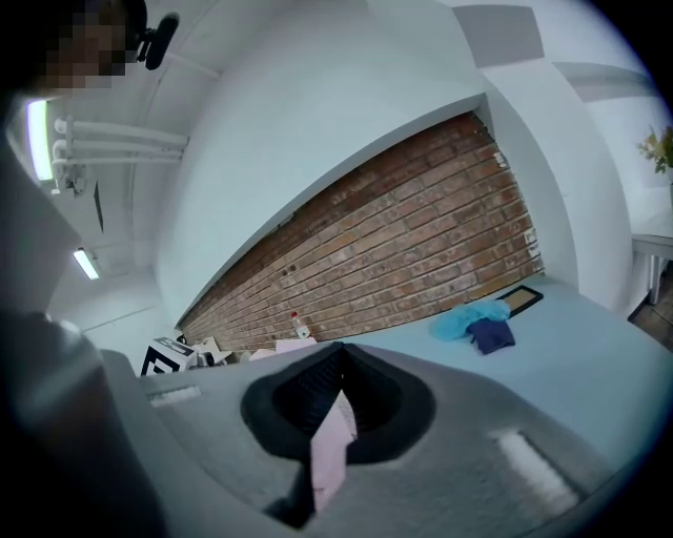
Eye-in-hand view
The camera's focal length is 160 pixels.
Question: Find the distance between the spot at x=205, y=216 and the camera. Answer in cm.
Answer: 90.0 centimeters

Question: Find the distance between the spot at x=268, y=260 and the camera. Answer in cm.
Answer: 88.8 centimeters

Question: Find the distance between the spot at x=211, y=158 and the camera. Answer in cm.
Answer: 78.3 centimeters

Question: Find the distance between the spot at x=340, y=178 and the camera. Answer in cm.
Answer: 62.8 centimeters

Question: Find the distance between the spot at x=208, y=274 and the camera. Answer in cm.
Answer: 101.5 centimeters

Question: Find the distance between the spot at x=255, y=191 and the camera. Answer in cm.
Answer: 65.8 centimeters

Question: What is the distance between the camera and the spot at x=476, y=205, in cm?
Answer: 44.6 centimeters

